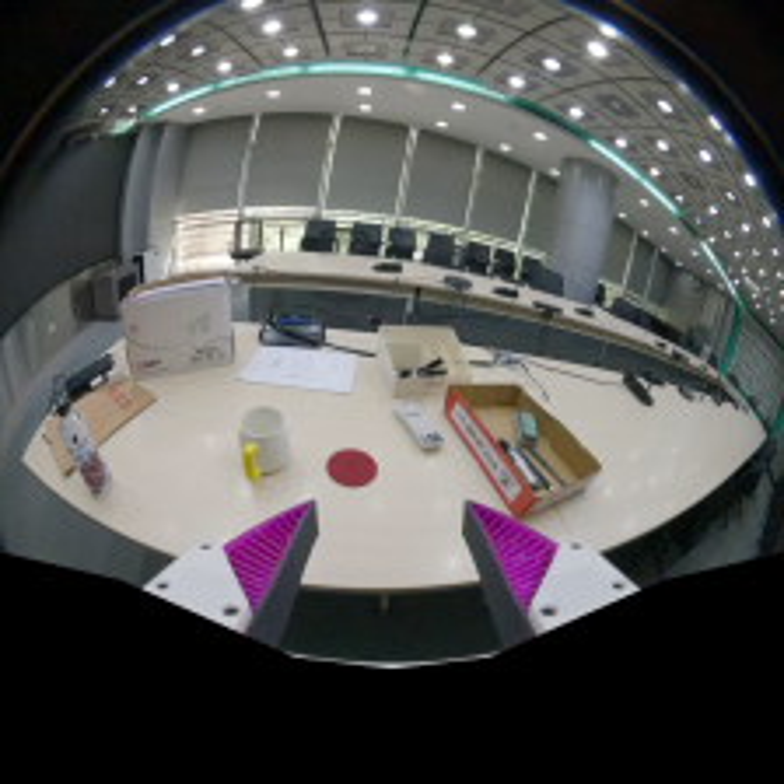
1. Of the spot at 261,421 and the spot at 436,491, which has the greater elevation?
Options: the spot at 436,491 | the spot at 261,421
the spot at 261,421
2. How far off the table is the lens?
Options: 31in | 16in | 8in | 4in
16in
